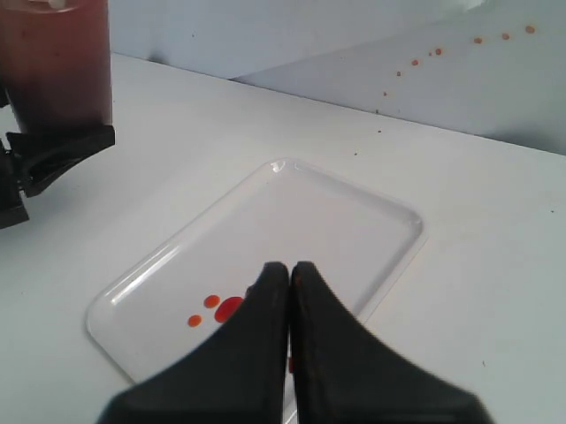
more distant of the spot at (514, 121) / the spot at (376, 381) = spot at (514, 121)
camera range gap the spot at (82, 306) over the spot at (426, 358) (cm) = 6.9
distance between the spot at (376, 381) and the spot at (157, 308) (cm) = 34.0
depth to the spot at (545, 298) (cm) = 34.1
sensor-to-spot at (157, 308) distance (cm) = 37.2
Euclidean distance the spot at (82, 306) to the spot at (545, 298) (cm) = 38.1
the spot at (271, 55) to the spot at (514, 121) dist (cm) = 31.4
